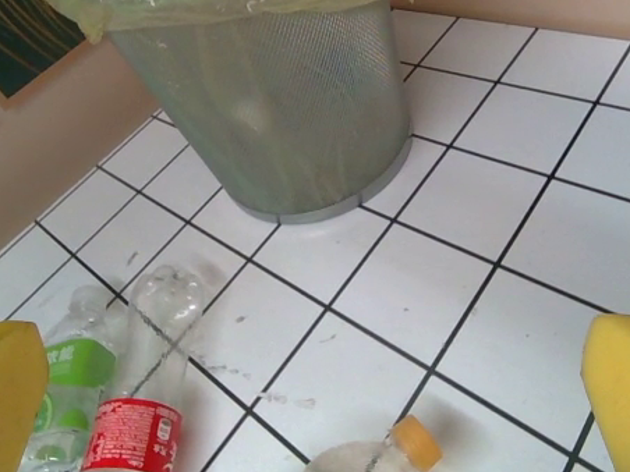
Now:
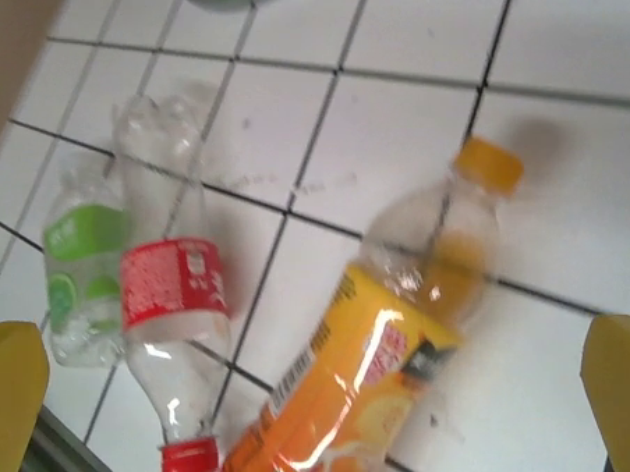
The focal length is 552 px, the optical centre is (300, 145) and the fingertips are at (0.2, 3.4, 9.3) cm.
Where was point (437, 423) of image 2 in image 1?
out of view
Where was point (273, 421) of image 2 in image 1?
out of view
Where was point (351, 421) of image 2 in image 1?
out of view
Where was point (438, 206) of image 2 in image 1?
[368, 460]
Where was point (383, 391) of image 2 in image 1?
out of view
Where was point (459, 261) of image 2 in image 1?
out of view
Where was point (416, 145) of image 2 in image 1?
[368, 396]
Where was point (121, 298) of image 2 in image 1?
[90, 437]
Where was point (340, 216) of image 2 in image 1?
[292, 433]
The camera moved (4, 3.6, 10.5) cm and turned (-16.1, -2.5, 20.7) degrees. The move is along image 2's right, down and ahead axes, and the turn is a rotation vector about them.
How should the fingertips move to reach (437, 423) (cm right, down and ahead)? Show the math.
Match in image 1: out of view, so can't triangulate
Estimated depth: about 26.1 cm
Right of the camera: about 6.5 cm
Down from the camera: about 13.3 cm
From the fingertips = (right, down, depth) - fingertips = (6.5, 13.3, 26.1) - (0.2, 3.4, 9.3) = (6.3, 9.9, 16.8) cm
Between the fingers? no
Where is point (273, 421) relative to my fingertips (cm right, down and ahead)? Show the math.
Match in image 1: out of view, so can't triangulate
Estimated depth: about 24.1 cm
Right of the camera: about -1.2 cm
Down from the camera: about 12.2 cm
From the fingertips = (right, down, depth) - fingertips = (-1.2, 12.2, 24.1) - (0.2, 3.4, 9.3) = (-1.4, 8.8, 14.8) cm
Between the fingers? no
